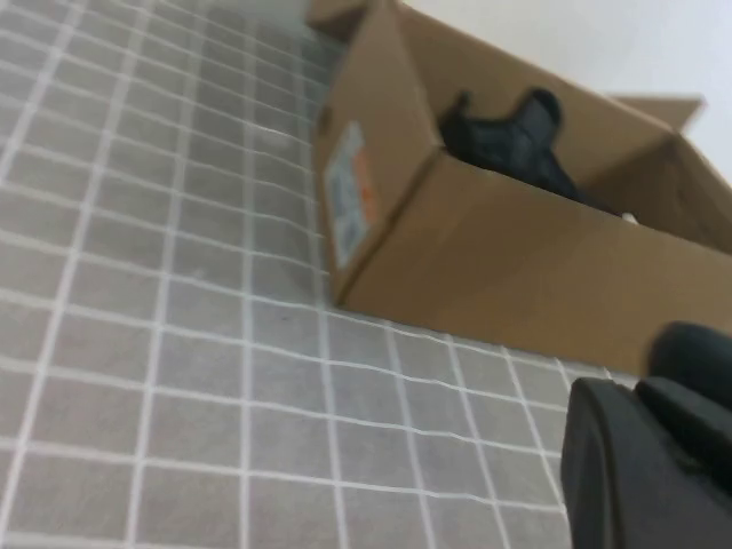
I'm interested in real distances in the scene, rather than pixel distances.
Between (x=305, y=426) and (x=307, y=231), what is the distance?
0.536ft

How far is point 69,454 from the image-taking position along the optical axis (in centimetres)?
29.3

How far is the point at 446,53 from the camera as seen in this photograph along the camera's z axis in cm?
54.9

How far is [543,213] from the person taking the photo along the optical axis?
39.9 centimetres

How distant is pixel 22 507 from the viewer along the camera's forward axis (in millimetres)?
271

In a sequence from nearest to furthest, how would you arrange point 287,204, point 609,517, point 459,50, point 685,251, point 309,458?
1. point 609,517
2. point 309,458
3. point 685,251
4. point 287,204
5. point 459,50

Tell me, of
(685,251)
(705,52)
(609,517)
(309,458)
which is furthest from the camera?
(705,52)

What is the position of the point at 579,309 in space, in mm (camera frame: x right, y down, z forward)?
(146, 13, 470)

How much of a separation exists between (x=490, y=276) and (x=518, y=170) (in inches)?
4.99

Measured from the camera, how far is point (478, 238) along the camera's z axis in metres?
0.41

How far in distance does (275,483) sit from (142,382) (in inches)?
3.13

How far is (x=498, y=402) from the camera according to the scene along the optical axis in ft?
1.45

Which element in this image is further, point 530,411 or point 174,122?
point 174,122

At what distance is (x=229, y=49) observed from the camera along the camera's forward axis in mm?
626

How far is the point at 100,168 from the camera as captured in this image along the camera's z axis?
1.400ft

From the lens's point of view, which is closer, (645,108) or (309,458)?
(309,458)

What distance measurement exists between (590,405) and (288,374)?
0.951 ft

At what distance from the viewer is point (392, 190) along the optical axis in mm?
396

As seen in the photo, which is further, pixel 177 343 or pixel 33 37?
pixel 33 37

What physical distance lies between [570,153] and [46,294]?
466 mm

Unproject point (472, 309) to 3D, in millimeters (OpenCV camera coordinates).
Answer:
(73, 13, 455)

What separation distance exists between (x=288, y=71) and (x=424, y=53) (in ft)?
0.52

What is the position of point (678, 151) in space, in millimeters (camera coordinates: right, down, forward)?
(283, -124, 627)
